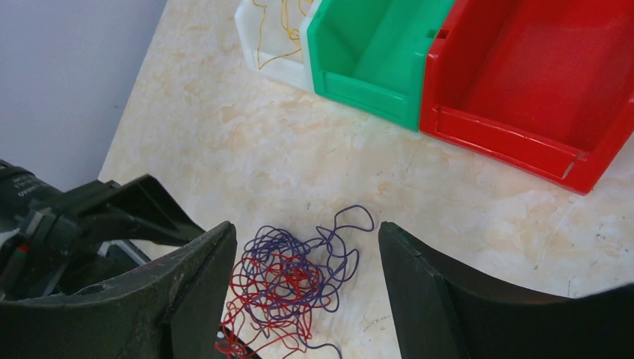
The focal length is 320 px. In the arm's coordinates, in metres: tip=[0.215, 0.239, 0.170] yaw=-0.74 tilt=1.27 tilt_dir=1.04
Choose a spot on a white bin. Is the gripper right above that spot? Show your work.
White bin: pixel (287, 69)
Where the gripper would land: (412, 257)
Offset right in the picture ≈ -0.101 m
Offset up in the picture ≈ 0.201 m
Picture right, in the arm's axes = (cos(yaw), sin(yaw)) = (cos(-0.74), sin(-0.74)) = (0.738, -0.674)
Picture up, in the arm's axes = (-sin(yaw), cos(yaw)) = (0.674, 0.738)
Move = offset right × picture right + offset up × picture up = -0.101 × (0.738, -0.674) + 0.201 × (0.674, 0.738) = (0.061, 0.216) m
Goal = tip + move = (0.215, 0.239) + (0.061, 0.216) = (0.276, 0.455) m
Distance to move = √(0.061² + 0.216²) = 0.224 m
Lined up (within 0.02 m)? 0.224 ≥ 0.02, so no
